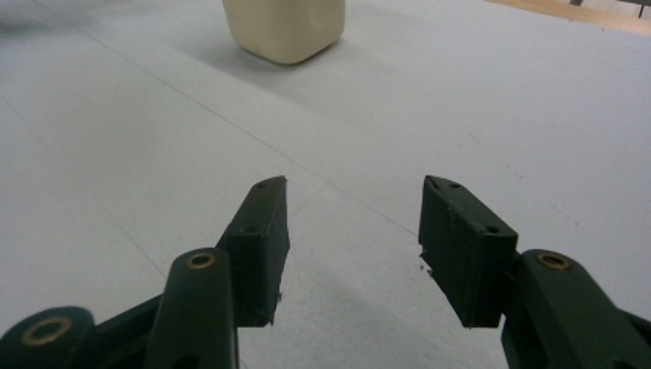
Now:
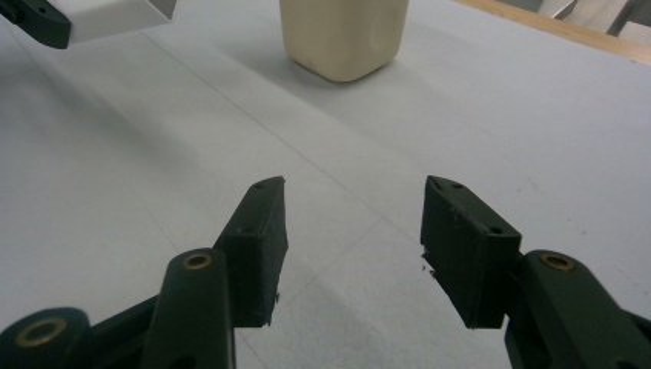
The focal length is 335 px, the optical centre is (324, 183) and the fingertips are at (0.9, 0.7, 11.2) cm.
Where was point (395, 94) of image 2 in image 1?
[347, 72]
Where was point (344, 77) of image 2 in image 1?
[292, 58]
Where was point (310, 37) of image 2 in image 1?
[253, 22]
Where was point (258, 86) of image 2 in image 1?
[210, 77]
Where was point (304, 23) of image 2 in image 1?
[245, 9]
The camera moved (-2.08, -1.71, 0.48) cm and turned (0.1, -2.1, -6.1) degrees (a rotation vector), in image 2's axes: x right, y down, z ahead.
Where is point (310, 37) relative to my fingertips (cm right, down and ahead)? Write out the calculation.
Match in image 1: (253, 22)
Lens distortion: small
With the camera's turn undone = (253, 22) rotated by (-0.1, 2.1, 6.1) degrees = (283, 18)
Disparity in x = 283 − 310 = -27 px
Pixels from centre = 283 − 324 = -41 px
Depth = (focal length × move right − pixels from centre × move ahead) ÷ disparity = (335 × (-2.08) − (-41) × 0.48) ÷ (-27) = (-696.8 − (-19.68)) ÷ (-27) = -677.12 ÷ (-27) = 25.1 cm
Right of the camera = (x − centre x) × depth ÷ focal length = (310 − 324) × 25.1 ÷ 335 = -1.0 cm
Down from the camera = (y − centre y) × depth ÷ focal length = (37 − 183) × 25.1 ÷ 335 = -10.9 cm
Offset = (right, down, depth) − fingertips = (-1.0, -10.9, 25.1) − (0.9, 0.7, 11.2) = (-1.9, -11.6, 13.9) cm
Between the fingers? no
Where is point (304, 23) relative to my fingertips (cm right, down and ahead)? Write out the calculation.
Match in image 1: (245, 9)
Lens distortion: small
With the camera's turn undone = (245, 9) rotated by (-0.1, 2.1, 6.1) degrees = (277, 4)
Disparity in x = 277 − 304 = -27 px
Pixels from centre = 277 − 324 = -47 px
Depth = (focal length × move right − pixels from centre × move ahead) ÷ disparity = (335 × (-2.08) − (-47) × 0.48) ÷ (-27) = (-696.8 − (-22.56)) ÷ (-27) = -674.24 ÷ (-27) = 25.0 cm
Right of the camera = (x − centre x) × depth ÷ focal length = (304 − 324) × 25.0 ÷ 335 = -1.5 cm
Down from the camera = (y − centre y) × depth ÷ focal length = (23 − 183) × 25.0 ÷ 335 = -11.9 cm
Offset = (right, down, depth) − fingertips = (-1.5, -11.9, 25.0) − (0.9, 0.7, 11.2) = (-2.4, -12.6, 13.8) cm
Between the fingers? no
